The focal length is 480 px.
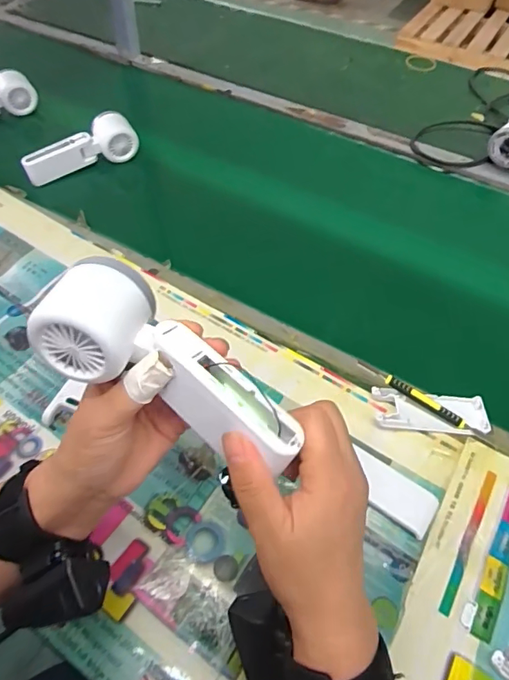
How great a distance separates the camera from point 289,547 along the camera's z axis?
0.252 meters

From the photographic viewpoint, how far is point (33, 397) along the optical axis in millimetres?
480

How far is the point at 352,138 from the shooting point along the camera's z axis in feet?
2.570

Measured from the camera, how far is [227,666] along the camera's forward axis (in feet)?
1.151

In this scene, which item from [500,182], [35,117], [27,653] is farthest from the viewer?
[35,117]

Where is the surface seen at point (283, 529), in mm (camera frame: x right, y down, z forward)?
(15, 97, 250)

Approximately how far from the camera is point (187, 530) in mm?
403

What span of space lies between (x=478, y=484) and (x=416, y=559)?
0.298 ft

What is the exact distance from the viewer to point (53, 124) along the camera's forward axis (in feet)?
2.732

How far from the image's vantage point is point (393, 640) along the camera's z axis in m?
0.359

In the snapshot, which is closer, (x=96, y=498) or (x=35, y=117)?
(x=96, y=498)

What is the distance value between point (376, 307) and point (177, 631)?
40.8 cm

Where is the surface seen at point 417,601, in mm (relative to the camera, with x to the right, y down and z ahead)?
(125, 200, 377)

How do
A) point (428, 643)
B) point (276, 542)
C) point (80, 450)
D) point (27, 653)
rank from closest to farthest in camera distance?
point (276, 542)
point (80, 450)
point (428, 643)
point (27, 653)

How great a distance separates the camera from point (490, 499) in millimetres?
424

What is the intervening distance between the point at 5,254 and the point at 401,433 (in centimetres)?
50.7

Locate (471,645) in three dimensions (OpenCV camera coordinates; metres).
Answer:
(0.159, 0.224, 0.363)

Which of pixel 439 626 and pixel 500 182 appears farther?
pixel 500 182

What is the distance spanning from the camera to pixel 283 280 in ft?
2.130

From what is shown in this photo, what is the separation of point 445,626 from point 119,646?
24.1cm

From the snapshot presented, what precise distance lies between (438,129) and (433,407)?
1.744 feet

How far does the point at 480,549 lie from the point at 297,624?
217 millimetres

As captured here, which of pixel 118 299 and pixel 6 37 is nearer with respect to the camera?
pixel 118 299
